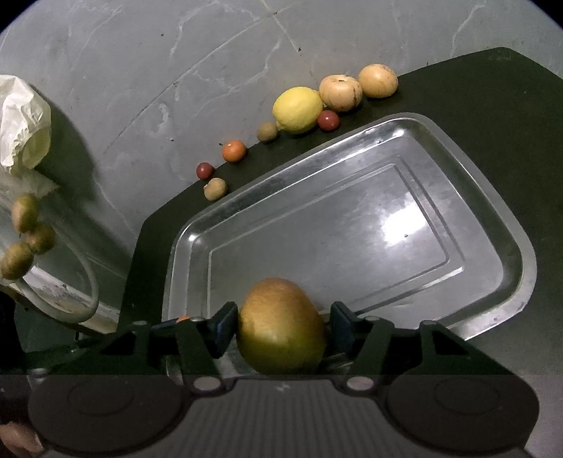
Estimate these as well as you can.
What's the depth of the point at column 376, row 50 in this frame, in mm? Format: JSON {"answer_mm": 238}
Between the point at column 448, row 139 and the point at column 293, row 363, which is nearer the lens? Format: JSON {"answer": "point at column 293, row 363"}
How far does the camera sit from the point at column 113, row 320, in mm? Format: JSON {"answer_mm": 528}
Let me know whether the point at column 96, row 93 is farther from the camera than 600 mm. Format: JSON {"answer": false}
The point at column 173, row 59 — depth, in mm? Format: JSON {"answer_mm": 229}
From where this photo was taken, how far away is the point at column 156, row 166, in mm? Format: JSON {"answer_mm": 348}
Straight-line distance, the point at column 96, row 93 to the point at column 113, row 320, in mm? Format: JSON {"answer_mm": 510}
